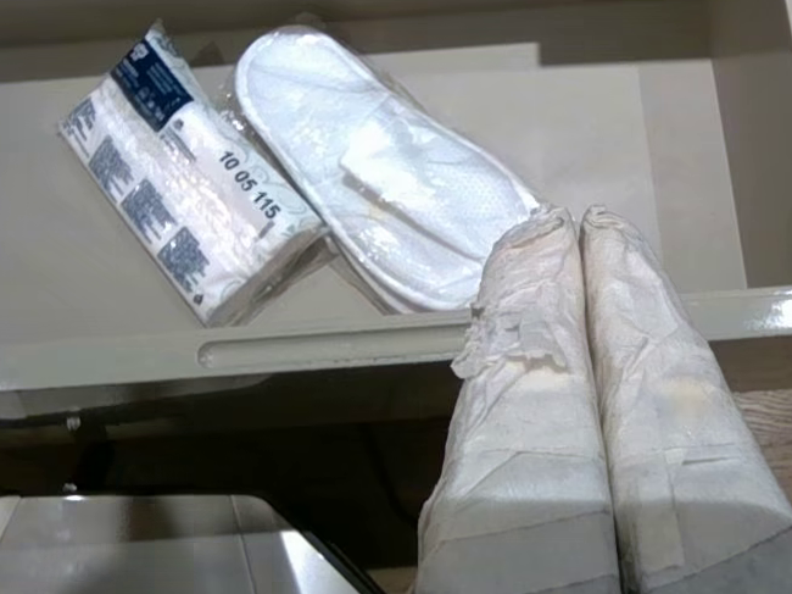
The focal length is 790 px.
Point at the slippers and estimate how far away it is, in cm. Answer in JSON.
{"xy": [372, 159], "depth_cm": 50.8}
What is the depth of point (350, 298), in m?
0.532
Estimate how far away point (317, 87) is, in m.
0.523
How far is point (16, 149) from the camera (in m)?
0.560
